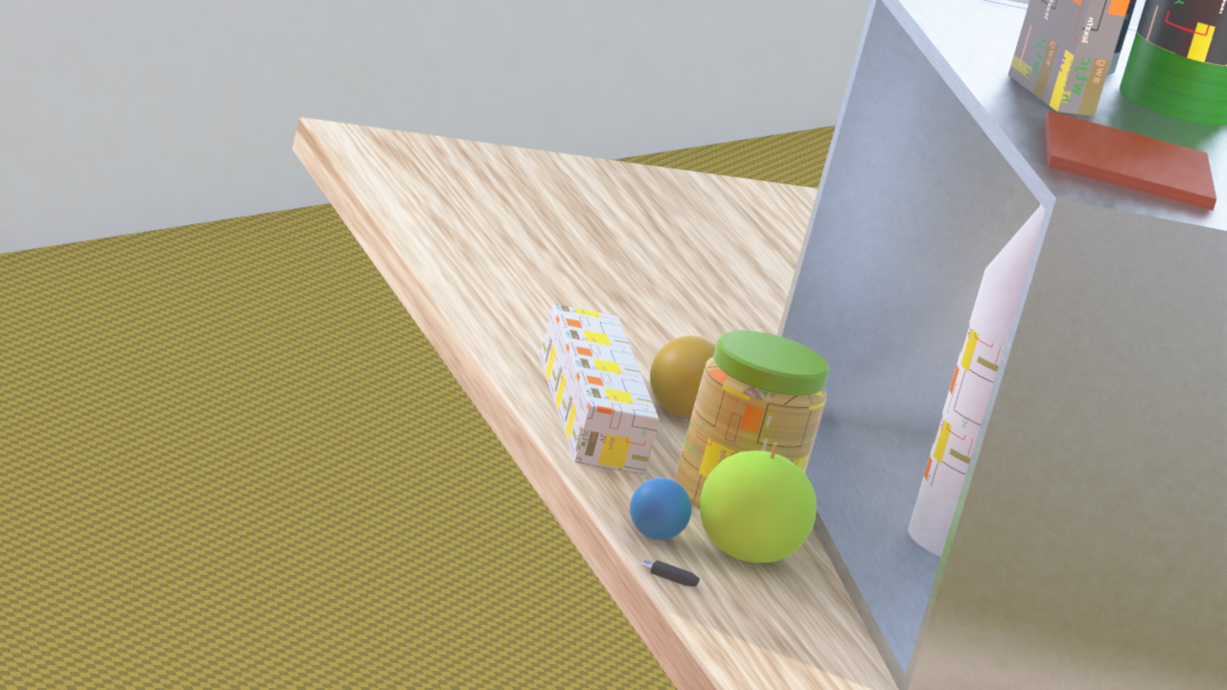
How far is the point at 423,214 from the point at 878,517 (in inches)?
21.81

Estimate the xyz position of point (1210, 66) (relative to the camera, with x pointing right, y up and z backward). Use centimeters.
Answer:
(38.0, 17.7, -269.0)

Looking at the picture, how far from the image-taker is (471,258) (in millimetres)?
3140

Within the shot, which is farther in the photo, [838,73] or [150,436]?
[838,73]

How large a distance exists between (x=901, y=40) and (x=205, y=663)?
6.355 feet

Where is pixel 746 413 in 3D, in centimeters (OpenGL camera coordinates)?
(8.6, -4.4, -274.0)

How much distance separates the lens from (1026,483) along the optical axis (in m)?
2.52

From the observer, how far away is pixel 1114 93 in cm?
272.2

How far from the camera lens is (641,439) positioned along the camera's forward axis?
2798mm

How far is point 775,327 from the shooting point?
3.17 m

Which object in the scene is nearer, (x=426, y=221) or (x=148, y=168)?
(x=426, y=221)

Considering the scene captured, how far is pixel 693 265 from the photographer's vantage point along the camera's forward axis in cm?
325.7

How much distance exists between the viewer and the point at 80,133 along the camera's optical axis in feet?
18.68

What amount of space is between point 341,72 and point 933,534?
3.43 meters

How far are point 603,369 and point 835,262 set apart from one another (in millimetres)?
189

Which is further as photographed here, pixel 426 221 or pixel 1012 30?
pixel 426 221

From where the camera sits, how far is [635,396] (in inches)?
111.17
